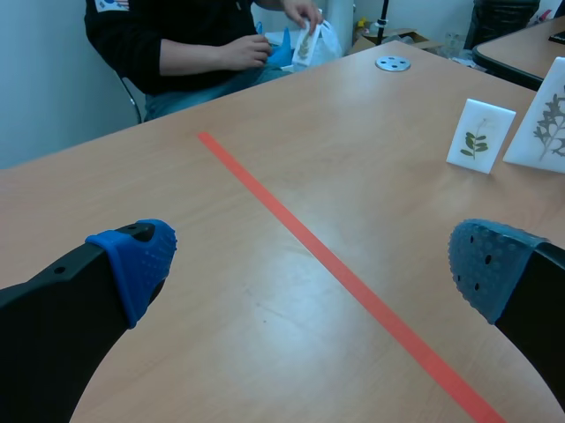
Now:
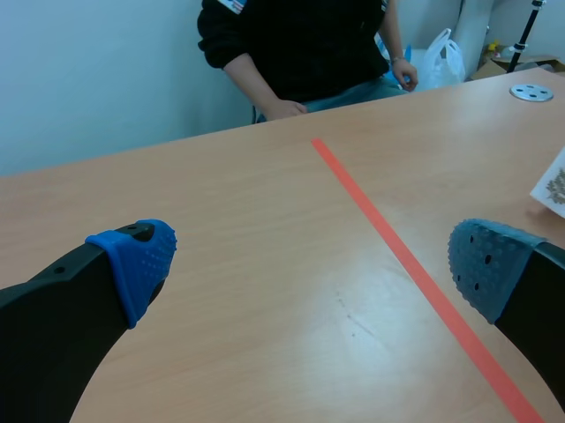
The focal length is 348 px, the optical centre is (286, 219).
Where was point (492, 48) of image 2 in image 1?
[361, 24]
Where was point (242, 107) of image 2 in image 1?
[123, 107]
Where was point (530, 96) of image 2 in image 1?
[392, 67]
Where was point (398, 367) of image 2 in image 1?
[311, 340]
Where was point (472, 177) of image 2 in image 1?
[354, 148]
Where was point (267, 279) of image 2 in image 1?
[171, 286]
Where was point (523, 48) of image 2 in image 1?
[384, 23]
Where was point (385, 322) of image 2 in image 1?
[293, 302]
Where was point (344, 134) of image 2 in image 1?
[230, 123]
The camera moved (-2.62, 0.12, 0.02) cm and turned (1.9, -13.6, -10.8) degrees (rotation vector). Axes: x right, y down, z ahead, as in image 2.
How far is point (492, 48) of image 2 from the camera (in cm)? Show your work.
Same point in image 1: (361, 24)
Lens distortion: small
Without the rotation = (361, 24) rotated by (-1.9, 13.6, 10.8) degrees = (490, 48)
Disparity in x = 490 - 492 = -2 px, too small to triangulate
Estimated depth ≈ 263.0 cm
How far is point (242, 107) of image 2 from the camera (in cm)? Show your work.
Same point in image 1: (123, 107)
Lens distortion: small
Without the rotation = (123, 107) rotated by (-1.9, 13.6, 10.8) degrees = (236, 108)
Disparity in x = 236 - 242 = -6 px, too small to triangulate
Estimated depth ≈ 118.1 cm
